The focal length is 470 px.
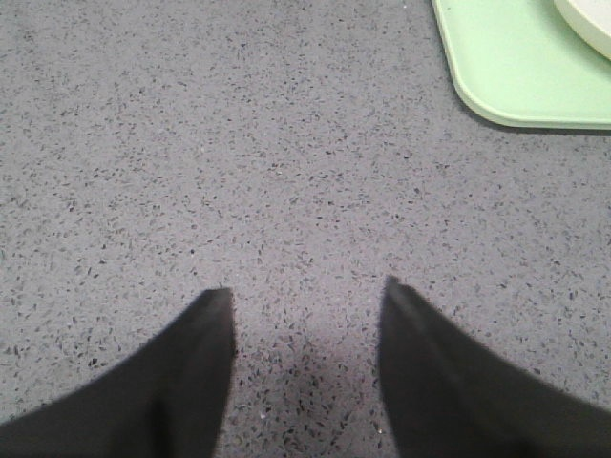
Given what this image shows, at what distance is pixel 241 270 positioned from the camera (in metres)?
0.22

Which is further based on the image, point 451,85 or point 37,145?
point 451,85

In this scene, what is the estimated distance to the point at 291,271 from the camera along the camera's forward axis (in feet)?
0.73

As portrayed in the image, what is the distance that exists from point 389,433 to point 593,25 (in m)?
0.28

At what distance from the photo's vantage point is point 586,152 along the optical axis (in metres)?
0.28

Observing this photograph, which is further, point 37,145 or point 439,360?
point 37,145

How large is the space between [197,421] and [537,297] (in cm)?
19.2

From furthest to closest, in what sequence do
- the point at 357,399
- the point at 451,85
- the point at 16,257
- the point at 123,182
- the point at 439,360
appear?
the point at 451,85 → the point at 123,182 → the point at 16,257 → the point at 357,399 → the point at 439,360

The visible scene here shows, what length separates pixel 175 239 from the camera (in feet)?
0.75

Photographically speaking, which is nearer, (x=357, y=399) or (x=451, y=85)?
(x=357, y=399)

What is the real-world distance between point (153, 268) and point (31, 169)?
0.09 metres

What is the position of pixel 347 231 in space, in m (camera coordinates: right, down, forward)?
(0.021, 0.012, 0.238)

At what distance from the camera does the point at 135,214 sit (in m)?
0.23

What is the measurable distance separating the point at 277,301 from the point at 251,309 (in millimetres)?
12

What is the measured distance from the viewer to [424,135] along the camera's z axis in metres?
0.28

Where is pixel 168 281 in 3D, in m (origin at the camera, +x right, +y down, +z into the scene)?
(-0.064, 0.034, 0.217)

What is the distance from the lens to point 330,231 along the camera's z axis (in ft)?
0.78

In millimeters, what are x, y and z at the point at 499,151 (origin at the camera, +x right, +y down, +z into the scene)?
(113, -33, 274)

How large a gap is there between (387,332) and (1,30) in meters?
0.32

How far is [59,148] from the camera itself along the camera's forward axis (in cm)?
25.2

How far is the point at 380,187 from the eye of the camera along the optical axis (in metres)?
0.25

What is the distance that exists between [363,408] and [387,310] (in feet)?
0.33

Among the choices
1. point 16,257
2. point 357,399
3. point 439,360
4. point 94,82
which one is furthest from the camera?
point 94,82
